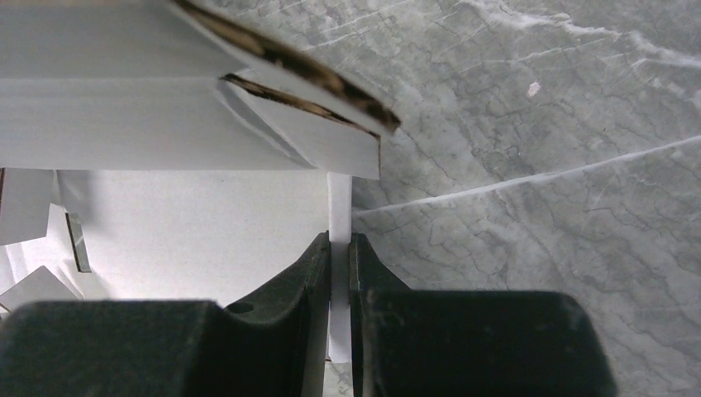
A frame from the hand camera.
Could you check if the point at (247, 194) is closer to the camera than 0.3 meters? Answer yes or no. Yes
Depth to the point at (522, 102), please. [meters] Approximately 0.137 meters
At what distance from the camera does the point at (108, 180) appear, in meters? Approximately 0.164 meters
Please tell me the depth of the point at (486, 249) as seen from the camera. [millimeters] Approximately 153 millimeters
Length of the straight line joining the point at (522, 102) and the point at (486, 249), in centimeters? Approximately 6.1 centimeters
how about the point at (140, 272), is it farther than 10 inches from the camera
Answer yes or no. No
